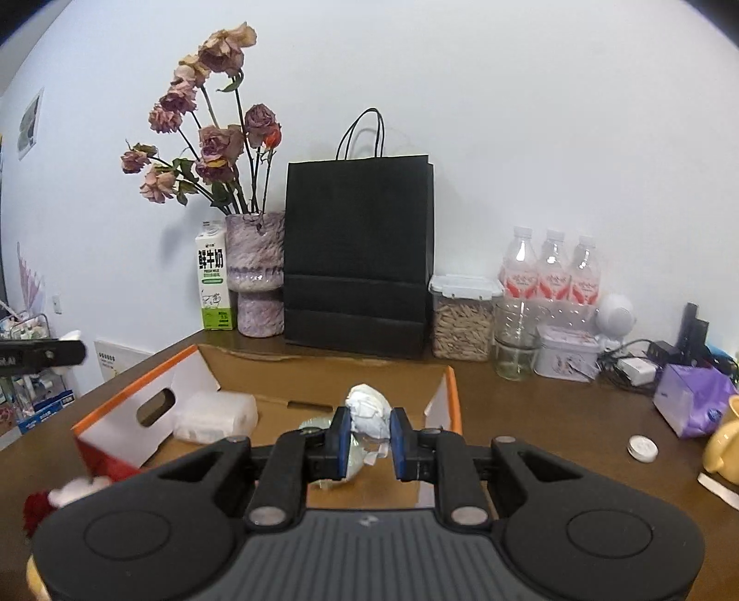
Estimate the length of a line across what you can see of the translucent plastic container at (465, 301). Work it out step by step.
Physical size ≈ 9.6 cm
Edge pixels: (434, 315), (492, 320)
Size in the image = √((492 − 434)² + (320 − 315)²) = 58 px
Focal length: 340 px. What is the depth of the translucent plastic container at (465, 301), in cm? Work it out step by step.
Distance from the camera = focal length × physical size ÷ size in the image = 340 × 9.6 ÷ 58 = 56.3 cm
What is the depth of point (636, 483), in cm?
25.6
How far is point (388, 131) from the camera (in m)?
0.571
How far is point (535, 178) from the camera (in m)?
0.526
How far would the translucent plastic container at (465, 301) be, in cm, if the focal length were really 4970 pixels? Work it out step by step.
Distance from the camera = focal length × physical size ÷ size in the image = 4970 × 9.6 ÷ 58 = 822.6 cm
